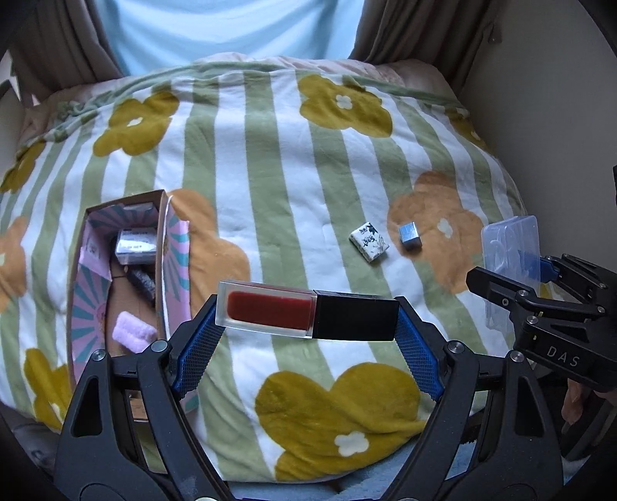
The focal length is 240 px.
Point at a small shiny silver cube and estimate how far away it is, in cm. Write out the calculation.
Pixel: (410, 237)
Endpoints: (404, 224), (414, 247)
Apparent span = √((414 − 404)² + (247 − 224)²) = 25 px
True span ≈ 4.8 cm
Depth = focal length × true span ÷ apparent span = 240 × 4.8 ÷ 25 = 46.1 cm
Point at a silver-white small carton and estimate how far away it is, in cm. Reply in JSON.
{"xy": [137, 244], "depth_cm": 32.1}
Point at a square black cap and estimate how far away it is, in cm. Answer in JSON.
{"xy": [355, 316], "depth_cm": 10.4}
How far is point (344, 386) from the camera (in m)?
0.297
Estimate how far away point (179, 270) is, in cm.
33.1
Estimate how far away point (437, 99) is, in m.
0.667
